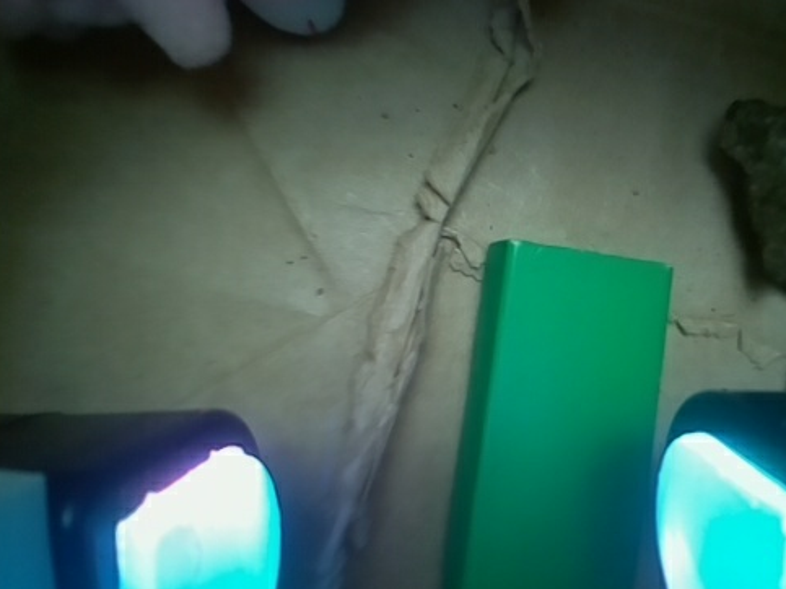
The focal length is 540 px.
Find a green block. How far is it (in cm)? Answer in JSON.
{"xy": [550, 500], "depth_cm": 8.4}
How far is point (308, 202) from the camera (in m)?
0.100
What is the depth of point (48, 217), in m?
0.095
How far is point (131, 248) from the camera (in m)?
0.095
